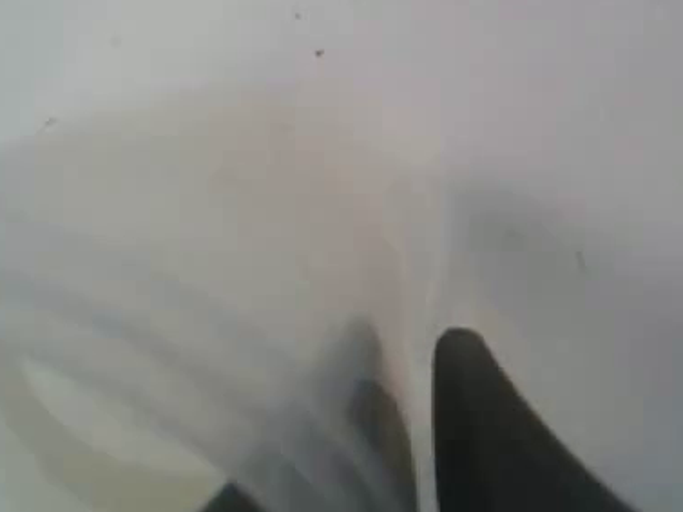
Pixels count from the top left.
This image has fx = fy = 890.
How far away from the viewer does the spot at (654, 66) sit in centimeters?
Close to 20.1 cm.

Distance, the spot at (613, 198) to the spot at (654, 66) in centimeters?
It's about 3.2 cm.

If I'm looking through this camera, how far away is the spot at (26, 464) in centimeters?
Maybe 25.6 cm.

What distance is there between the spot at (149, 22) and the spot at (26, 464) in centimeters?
approx 12.5 cm

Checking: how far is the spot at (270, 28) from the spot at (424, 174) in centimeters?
Estimated: 5.3 cm.

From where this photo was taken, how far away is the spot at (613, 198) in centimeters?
21.0 cm, roughly.

